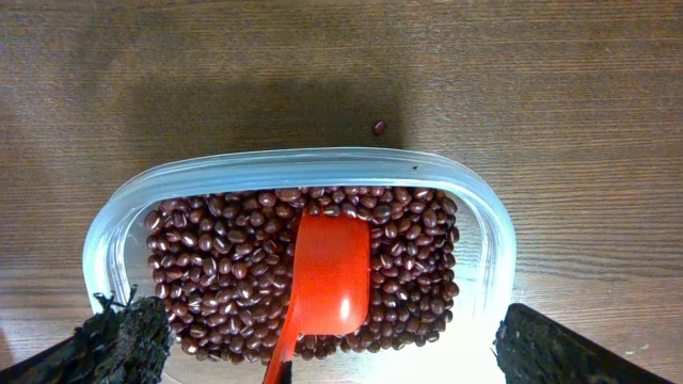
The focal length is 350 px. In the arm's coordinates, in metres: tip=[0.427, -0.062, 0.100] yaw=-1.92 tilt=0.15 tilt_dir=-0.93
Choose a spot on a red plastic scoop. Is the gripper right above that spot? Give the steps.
Red plastic scoop: at (331, 282)
Where the gripper would land: (329, 244)
Error right in the image ≈ 0.001 m
Error up in the image ≈ -0.014 m
Image right, in the arm's axes = (cos(yaw), sin(yaw)) = (cos(-1.92), sin(-1.92)) = (-0.342, -0.940)
Image up, in the arm's axes = (-sin(yaw), cos(yaw)) = (0.940, -0.342)
Move = error right × image right + error up × image up = 0.001 × (-0.342, -0.940) + (-0.014) × (0.940, -0.342) = (-0.014, 0.004) m
Goal = tip + move = (0.427, -0.062) + (-0.014, 0.004) = (0.413, -0.058) m
Length of the move = √((-0.014)² + 0.004²) = 0.015 m
Lined up (within 0.02 m)? 0.015 < 0.02, so yes
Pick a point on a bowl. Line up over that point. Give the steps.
Bowl: at (456, 357)
Where the gripper would land: (329, 244)
Error right in the image ≈ 0.094 m
Error up in the image ≈ -0.123 m
Image right, in the arm's axes = (cos(yaw), sin(yaw)) = (cos(-1.92), sin(-1.92)) = (-0.342, -0.940)
Image up, in the arm's axes = (-sin(yaw), cos(yaw)) = (0.940, -0.342)
Move = error right × image right + error up × image up = 0.094 × (-0.342, -0.940) + (-0.123) × (0.940, -0.342) = (-0.148, -0.046) m
Goal = tip + move = (0.427, -0.062) + (-0.148, -0.046) = (0.279, -0.108) m
Length of the move = √((-0.148)² + (-0.046)²) = 0.155 m
Lined up already (within 0.02 m)? 0.155 ≥ 0.02, so no
